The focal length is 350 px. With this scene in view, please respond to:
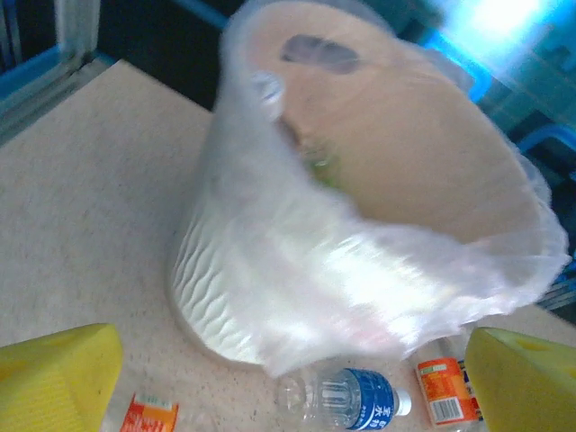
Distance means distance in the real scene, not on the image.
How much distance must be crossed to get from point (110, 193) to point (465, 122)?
1.352 ft

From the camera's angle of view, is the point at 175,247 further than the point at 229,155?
Yes

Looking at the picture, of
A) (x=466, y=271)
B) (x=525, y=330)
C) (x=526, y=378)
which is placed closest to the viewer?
(x=526, y=378)

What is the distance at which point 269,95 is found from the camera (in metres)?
0.201

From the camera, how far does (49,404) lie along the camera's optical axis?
6.7 centimetres

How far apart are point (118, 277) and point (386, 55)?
0.362 meters

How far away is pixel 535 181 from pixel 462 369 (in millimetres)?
319

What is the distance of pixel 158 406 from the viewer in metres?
0.302

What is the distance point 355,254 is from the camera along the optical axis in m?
0.129

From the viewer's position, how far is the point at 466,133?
13.30 inches

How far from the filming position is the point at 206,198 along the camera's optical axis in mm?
243

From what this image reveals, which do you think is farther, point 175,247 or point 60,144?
point 60,144

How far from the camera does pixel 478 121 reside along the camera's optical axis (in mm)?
329

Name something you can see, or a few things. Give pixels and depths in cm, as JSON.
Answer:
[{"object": "blue-label bottle", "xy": [346, 399], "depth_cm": 37.2}, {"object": "bin wall", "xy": [234, 297], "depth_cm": 18.4}]

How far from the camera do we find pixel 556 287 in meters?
0.706

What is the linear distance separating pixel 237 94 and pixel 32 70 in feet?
1.647

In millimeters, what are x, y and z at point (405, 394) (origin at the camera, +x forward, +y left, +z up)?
(426, -144, -220)

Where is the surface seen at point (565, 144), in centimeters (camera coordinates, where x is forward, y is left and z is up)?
(50.2, -40.2, 10.3)
